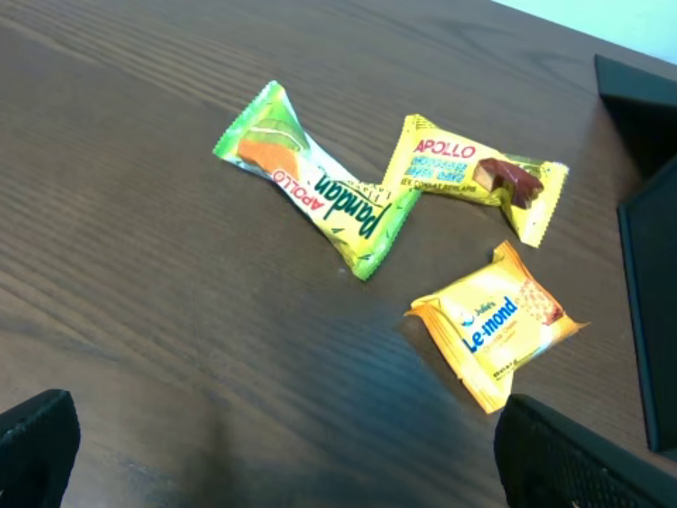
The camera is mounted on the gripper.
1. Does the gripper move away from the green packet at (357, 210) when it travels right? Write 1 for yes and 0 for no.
0
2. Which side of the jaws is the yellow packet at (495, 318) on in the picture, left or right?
right
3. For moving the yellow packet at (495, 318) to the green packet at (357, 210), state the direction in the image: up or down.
up
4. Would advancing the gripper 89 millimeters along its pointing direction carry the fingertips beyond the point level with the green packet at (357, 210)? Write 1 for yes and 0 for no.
0
